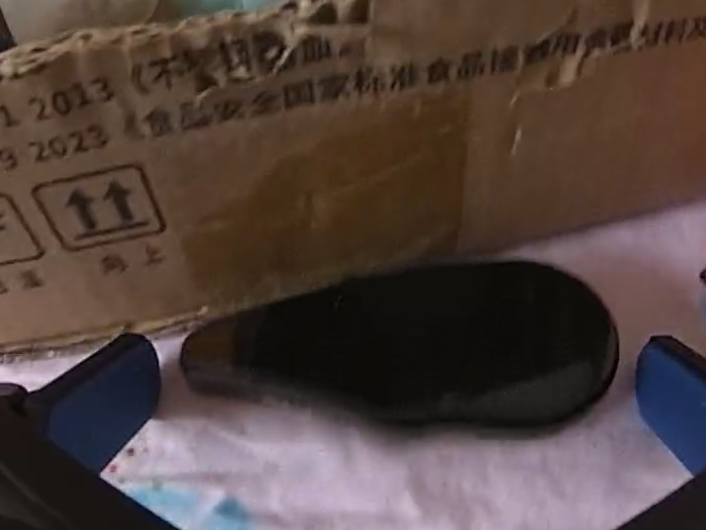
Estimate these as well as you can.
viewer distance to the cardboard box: 13 cm
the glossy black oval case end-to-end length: 9 cm
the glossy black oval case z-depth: 14 cm
